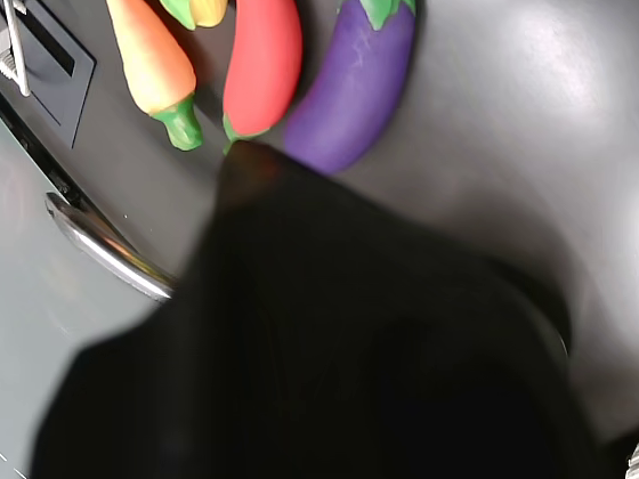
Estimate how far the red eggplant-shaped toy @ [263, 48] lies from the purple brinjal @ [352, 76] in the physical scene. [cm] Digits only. 5.4
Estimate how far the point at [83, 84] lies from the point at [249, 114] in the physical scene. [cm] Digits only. 22.5
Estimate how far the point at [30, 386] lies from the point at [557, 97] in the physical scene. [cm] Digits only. 55.9
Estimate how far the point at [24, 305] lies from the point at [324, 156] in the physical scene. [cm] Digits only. 42.1
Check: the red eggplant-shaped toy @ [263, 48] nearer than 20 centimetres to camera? No.
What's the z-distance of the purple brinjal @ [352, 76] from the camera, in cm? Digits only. 22.6
